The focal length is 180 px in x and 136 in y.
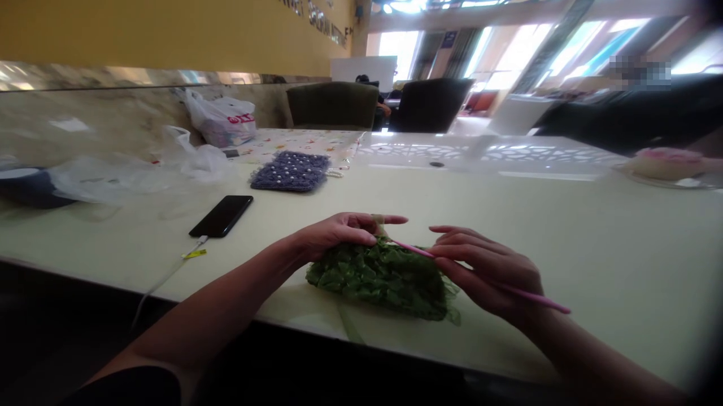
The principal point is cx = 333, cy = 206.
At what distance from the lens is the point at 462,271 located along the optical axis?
0.531 feet

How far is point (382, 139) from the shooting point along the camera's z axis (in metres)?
5.598

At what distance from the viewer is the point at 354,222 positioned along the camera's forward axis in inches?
9.38

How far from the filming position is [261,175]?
1.782ft

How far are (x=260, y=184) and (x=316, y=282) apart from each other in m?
0.428

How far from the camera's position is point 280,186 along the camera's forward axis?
510mm

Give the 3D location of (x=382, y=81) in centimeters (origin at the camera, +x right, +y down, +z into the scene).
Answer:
(73.0, -248.7, 263.5)

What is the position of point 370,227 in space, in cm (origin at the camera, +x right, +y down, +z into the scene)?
(5.2, 4.0, 25.1)

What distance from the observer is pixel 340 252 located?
0.702 ft

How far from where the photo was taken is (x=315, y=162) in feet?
2.060

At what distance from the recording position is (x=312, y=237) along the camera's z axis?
206 mm

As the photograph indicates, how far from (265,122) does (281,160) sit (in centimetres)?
109.0

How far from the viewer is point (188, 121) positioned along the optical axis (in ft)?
2.656

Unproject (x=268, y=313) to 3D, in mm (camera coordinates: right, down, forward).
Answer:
(-92, 199, 246)

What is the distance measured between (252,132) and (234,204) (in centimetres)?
76.5

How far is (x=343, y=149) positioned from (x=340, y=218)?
71.2 cm

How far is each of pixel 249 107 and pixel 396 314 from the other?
3.998ft

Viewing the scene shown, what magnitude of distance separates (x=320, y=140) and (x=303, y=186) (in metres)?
0.605
